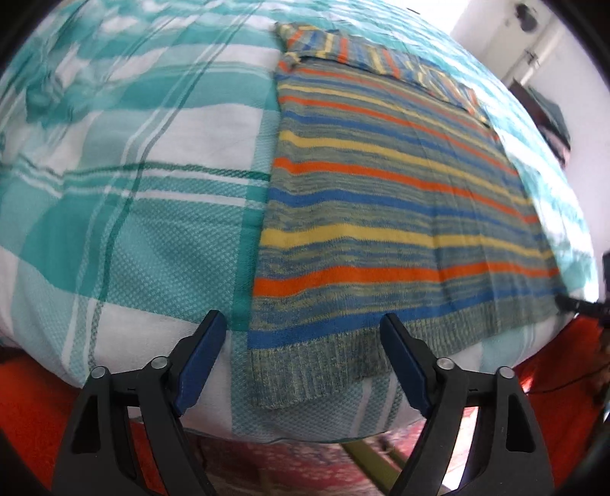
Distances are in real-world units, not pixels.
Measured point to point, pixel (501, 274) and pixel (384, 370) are 145 mm apart.
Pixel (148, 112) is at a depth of 150 mm.
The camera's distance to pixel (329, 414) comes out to 95 mm.
